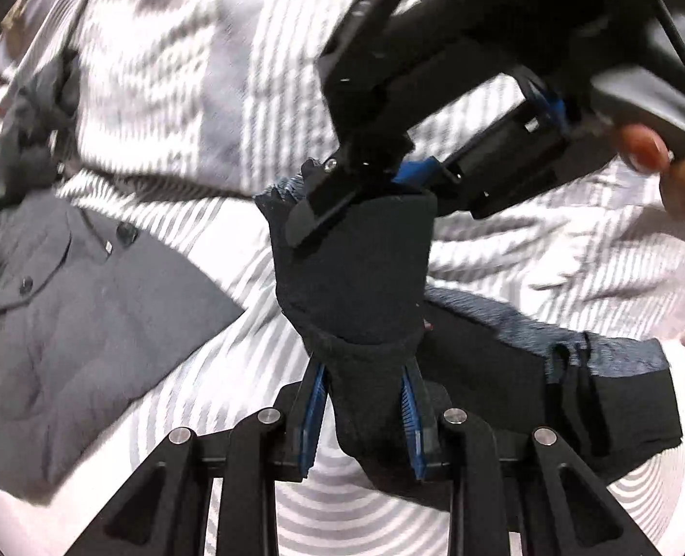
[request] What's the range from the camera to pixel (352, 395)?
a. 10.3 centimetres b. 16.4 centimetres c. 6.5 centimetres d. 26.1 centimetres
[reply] a
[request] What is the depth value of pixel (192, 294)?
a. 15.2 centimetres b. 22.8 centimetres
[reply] b
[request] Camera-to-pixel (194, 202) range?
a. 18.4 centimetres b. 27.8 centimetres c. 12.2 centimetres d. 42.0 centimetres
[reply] b
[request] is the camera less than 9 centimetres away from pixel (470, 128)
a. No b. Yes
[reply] a
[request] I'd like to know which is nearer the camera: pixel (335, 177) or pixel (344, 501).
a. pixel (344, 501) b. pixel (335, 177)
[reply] b
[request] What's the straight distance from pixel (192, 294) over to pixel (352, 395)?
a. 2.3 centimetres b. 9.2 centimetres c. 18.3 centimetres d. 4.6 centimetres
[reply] c
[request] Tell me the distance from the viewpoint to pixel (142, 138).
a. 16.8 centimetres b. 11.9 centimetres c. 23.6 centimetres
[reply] c
